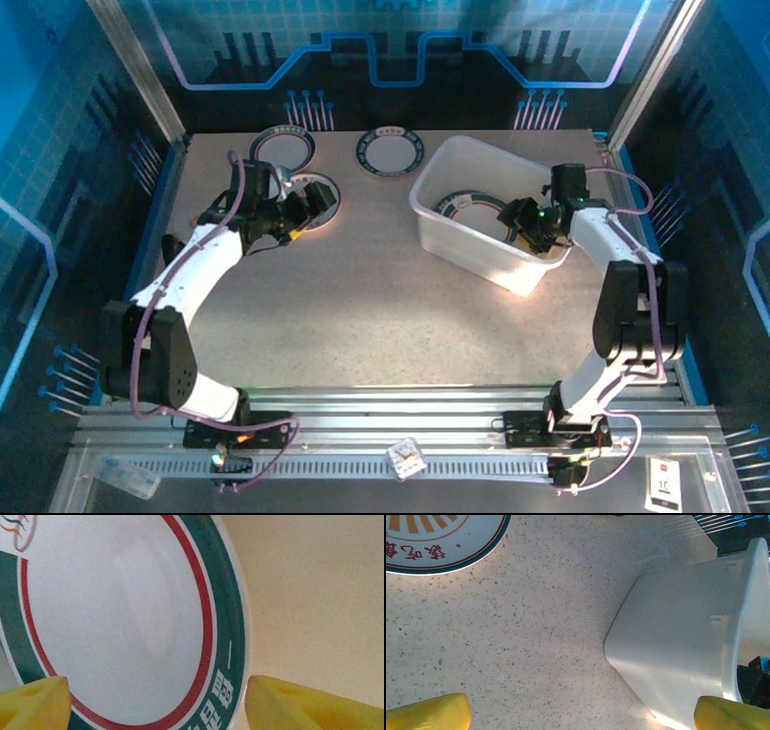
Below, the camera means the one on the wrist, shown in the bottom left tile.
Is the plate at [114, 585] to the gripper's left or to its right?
It's left for the plate at [114, 585].
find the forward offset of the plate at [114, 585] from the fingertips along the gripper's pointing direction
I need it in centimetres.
8.6 centimetres along the approach axis.
